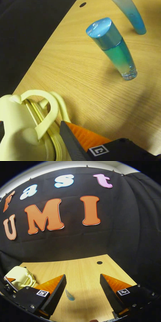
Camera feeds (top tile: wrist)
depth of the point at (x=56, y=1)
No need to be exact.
0.56 meters

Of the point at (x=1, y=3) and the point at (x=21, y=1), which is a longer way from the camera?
The point at (x=21, y=1)

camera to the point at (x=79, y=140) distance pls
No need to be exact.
0.10 meters

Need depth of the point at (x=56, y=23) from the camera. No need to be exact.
0.62 meters

